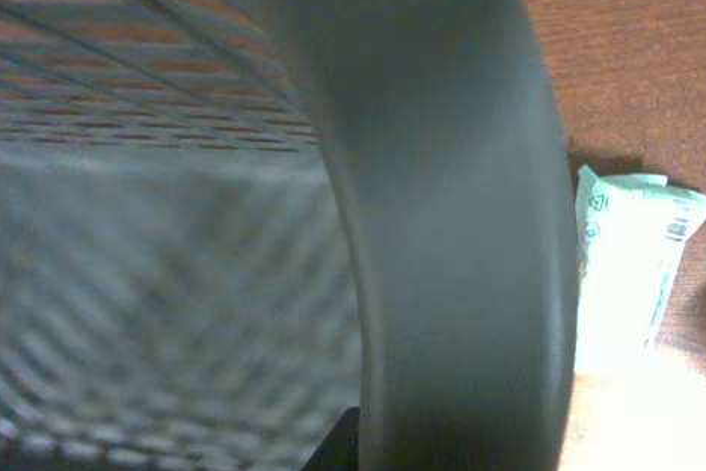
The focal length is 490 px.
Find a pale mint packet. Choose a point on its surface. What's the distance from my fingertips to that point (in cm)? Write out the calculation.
Where the fingertips would meet: pixel (425, 432), depth: about 9.5 cm
Pale mint packet: pixel (640, 216), depth: about 26.9 cm
Ahead = object depth - fingertip depth = 26.9 - 9.5 = 17.4 cm
Right of the fingertips: about 11.8 cm
Down from the fingertips: about -5.5 cm
Total distance = sqrt(ahead^2 + right^2 + down^2) = sqrt(17.4^2 + 11.8^2 + (-5.5)^2) = 21.7 cm
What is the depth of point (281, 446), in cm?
32.0
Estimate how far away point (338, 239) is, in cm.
30.3
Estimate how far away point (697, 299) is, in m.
0.303
